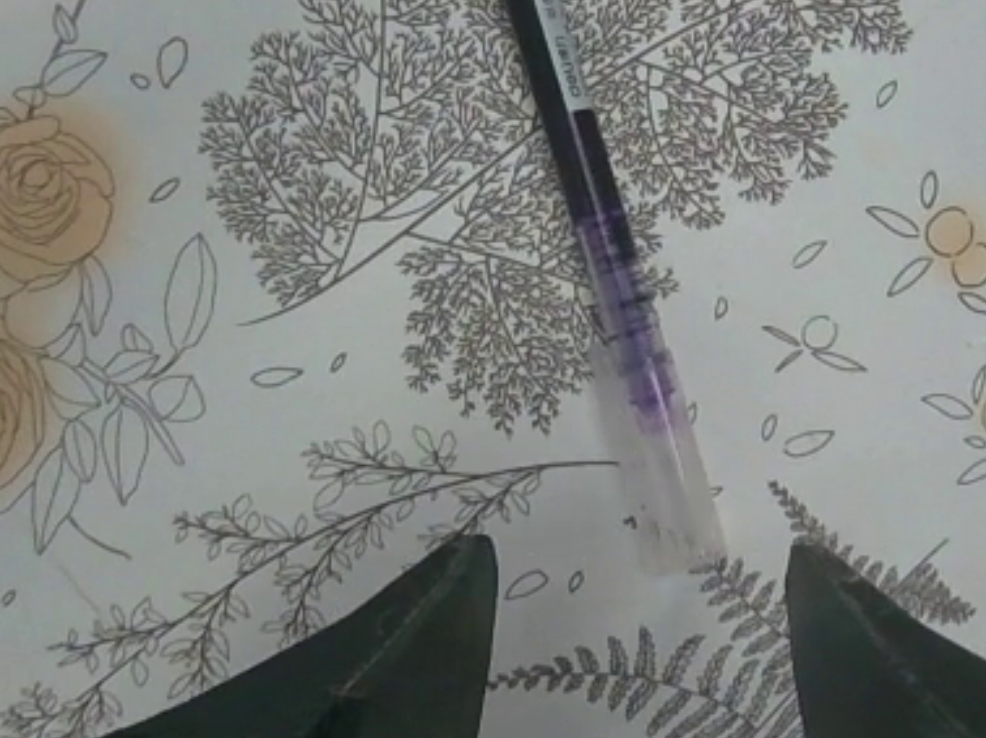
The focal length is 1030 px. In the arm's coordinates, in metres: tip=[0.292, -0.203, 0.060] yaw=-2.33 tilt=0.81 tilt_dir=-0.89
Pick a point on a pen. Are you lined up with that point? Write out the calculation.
Pen: pixel (642, 402)
Going straight down, the gripper lands at: (610, 518)
Gap right in the image ≈ 0.006 m
Gap up in the image ≈ 0.021 m
Image right, in the arm's axes = (cos(yaw), sin(yaw)) = (cos(-2.33), sin(-2.33)) = (-0.688, -0.725)
Image up, in the arm's axes = (-sin(yaw), cos(yaw)) = (0.725, -0.688)
Move = gap right × image right + gap up × image up = 0.006 × (-0.688, -0.725) + 0.021 × (0.725, -0.688) = (0.011, -0.019) m
Goal = tip + move = (0.292, -0.203) + (0.011, -0.019) = (0.303, -0.222) m
Length of the move = √(0.011² + (-0.019)²) = 0.022 m
Lined up (within 0.02 m)? 0.022 ≥ 0.02, so no
